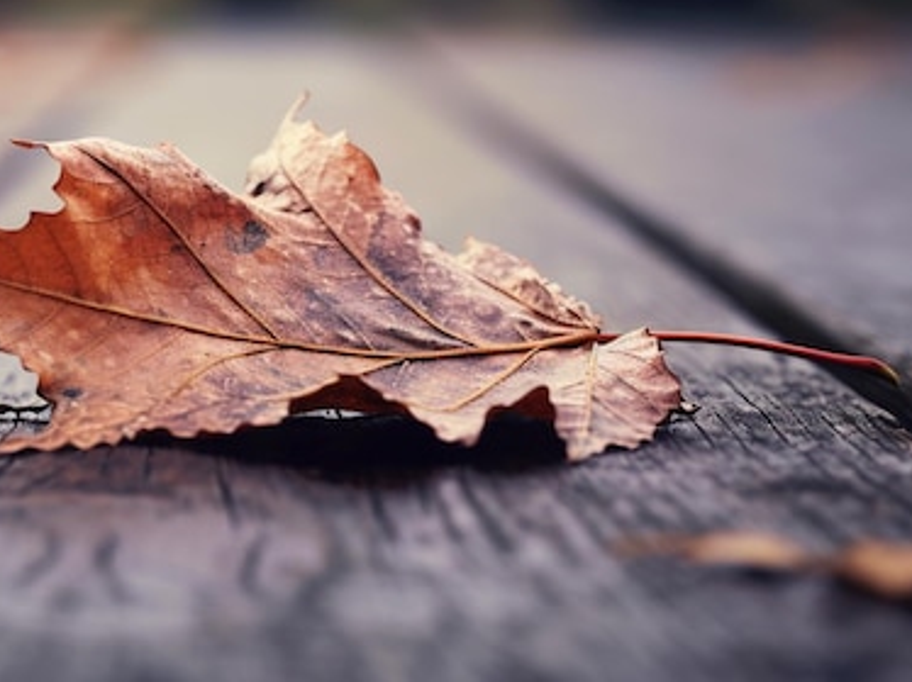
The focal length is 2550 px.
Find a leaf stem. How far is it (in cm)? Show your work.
Location: (776, 349)
Endpoints: (598, 334), (896, 371)
Span in the image = sqrt((896 - 598)^2 + (371 - 334)^2) = 300 px
Physical span: about 3.7 cm
Depth = focal length * physical span / span in the image = 2550 * 3.7 / 300 = 31.4 cm
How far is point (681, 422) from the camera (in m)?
0.307
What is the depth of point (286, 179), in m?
0.324
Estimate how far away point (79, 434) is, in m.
0.288
